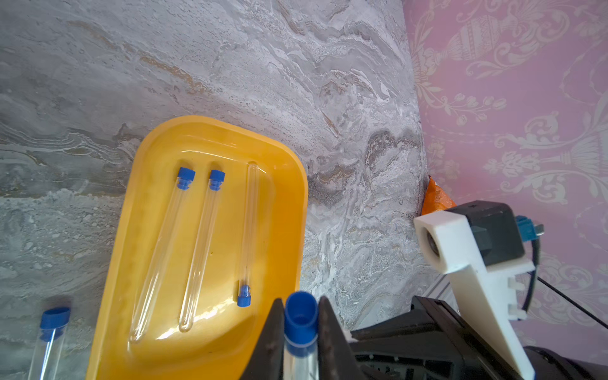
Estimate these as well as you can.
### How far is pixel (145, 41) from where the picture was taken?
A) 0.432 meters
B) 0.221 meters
B)

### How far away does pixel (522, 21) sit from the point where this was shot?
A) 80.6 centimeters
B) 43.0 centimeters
B)

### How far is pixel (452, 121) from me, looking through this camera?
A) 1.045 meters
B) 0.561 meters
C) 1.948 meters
B)

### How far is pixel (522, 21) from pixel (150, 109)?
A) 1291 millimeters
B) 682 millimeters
B)

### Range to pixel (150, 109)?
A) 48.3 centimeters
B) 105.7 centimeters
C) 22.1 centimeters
C)

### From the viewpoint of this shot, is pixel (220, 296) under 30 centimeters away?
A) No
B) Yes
B)

